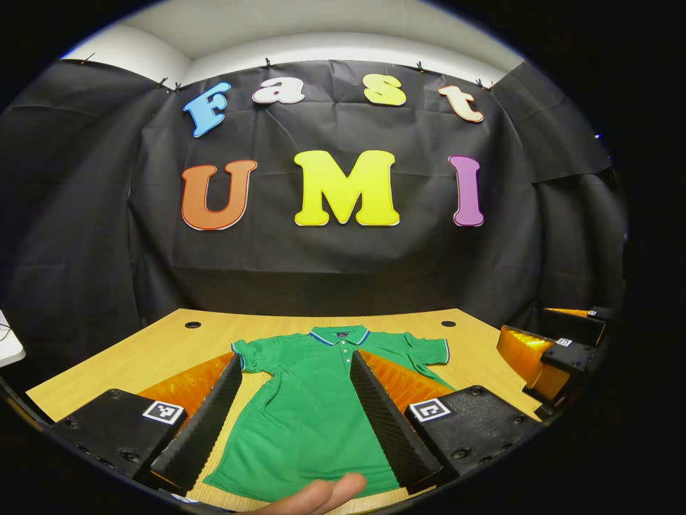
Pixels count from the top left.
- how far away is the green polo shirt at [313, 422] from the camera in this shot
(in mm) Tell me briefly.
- Estimated at 263mm.
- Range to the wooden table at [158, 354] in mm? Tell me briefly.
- Depth: 355mm.
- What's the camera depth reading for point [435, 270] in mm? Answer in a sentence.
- I'd say 754mm.
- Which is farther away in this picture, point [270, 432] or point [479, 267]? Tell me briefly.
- point [479, 267]
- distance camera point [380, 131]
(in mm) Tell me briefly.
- Somewhere near 729mm.
